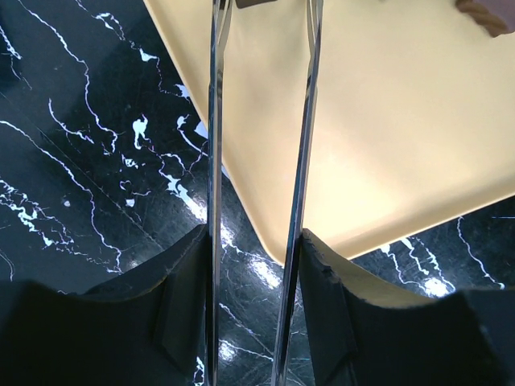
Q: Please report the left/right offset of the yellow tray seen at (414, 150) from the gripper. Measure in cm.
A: 10.7 cm to the right, roughly.
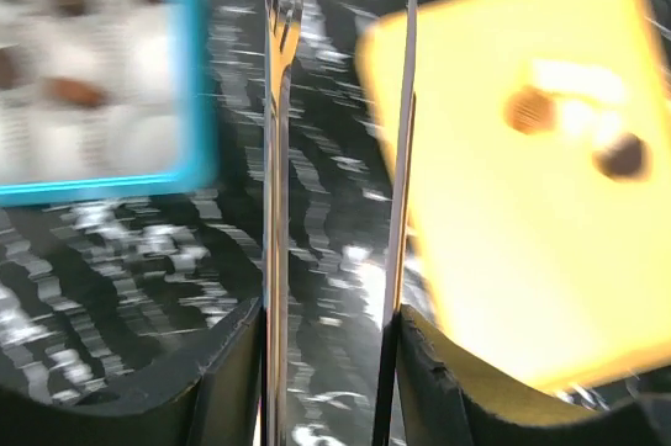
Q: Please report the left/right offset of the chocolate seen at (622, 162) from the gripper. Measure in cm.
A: 21.5 cm to the right, roughly.
